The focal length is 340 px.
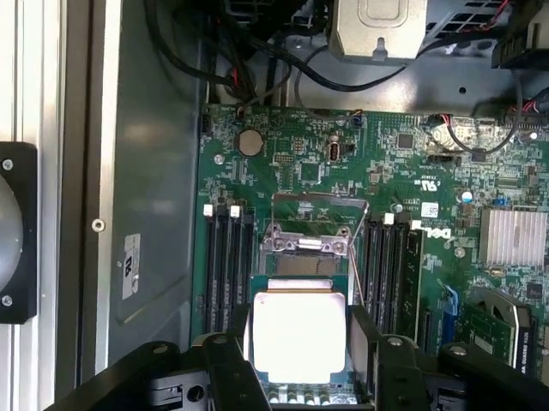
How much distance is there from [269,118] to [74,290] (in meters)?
0.193

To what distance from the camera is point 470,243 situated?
26.8 cm

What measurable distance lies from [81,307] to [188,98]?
0.554ft

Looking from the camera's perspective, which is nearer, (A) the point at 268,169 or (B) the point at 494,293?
(B) the point at 494,293

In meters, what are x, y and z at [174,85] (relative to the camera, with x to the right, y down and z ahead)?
(-0.063, -0.079, 0.213)

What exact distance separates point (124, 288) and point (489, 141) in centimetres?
28.0

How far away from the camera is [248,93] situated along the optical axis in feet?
0.894

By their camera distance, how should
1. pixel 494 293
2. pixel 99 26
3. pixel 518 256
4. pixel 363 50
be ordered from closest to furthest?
pixel 99 26, pixel 363 50, pixel 494 293, pixel 518 256

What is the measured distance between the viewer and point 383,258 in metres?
0.267

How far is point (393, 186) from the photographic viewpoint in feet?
0.880

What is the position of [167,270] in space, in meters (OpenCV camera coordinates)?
(-0.069, 0.040, 0.220)

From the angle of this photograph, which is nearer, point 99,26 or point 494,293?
point 99,26

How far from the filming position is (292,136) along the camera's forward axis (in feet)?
0.885

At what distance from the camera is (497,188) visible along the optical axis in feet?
0.874

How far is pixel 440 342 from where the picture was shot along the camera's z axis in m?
0.272

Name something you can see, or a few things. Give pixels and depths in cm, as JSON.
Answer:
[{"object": "cpu", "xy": [297, 335], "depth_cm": 13.7}, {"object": "open motherboard socket", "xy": [305, 257], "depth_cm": 26.6}]

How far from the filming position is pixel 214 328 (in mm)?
274

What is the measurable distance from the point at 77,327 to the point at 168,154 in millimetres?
118
